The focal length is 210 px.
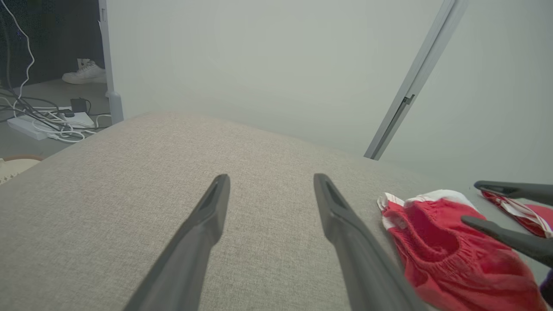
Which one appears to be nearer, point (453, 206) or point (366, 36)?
point (453, 206)

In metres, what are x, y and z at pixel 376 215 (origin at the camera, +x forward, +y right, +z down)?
(0.290, 0.139, 0.070)

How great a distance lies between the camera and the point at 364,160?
1.517ft

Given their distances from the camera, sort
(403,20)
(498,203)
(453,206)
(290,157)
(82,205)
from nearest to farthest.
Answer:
(82,205)
(453,206)
(290,157)
(498,203)
(403,20)

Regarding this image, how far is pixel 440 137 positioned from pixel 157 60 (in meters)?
1.004

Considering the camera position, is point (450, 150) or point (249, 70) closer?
point (249, 70)

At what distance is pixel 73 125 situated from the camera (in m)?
0.980

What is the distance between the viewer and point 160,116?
43.1 cm

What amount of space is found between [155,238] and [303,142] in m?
0.344

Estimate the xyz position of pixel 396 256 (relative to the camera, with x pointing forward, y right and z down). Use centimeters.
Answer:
(23.0, 13.4, 10.2)

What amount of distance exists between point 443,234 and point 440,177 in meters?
0.767

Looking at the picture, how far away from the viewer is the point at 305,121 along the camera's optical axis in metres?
0.744

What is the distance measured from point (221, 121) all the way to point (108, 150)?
0.768 ft

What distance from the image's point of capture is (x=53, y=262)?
15.6 cm

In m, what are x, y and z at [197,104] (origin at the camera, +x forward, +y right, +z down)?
(0.748, -0.280, -0.215)

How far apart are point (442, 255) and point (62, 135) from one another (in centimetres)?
135.3

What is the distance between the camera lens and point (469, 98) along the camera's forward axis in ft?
2.157

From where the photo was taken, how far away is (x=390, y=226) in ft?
0.832

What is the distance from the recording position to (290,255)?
0.208 meters

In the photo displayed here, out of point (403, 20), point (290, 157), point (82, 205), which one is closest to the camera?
point (82, 205)

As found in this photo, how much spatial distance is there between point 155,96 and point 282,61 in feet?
1.535

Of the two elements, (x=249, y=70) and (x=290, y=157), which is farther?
(x=249, y=70)

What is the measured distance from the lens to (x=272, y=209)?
254 millimetres
